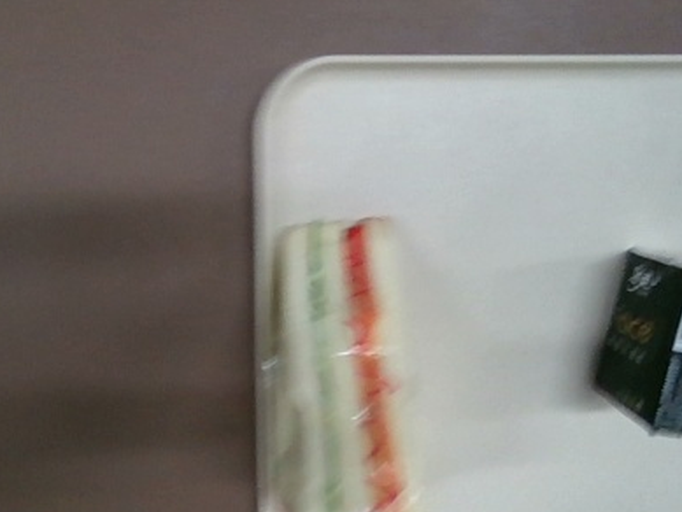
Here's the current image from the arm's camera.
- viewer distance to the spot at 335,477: 27.9 centimetres.
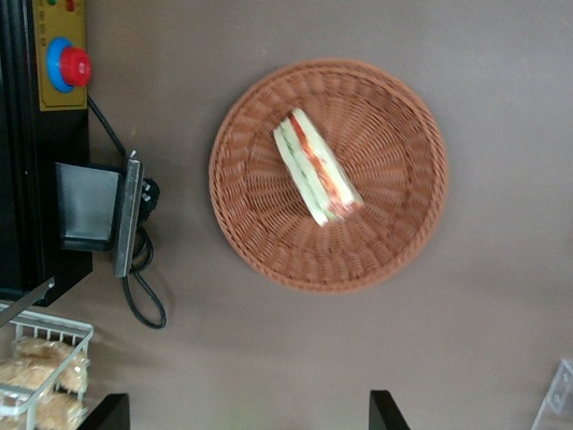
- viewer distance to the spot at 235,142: 53.2 centimetres.
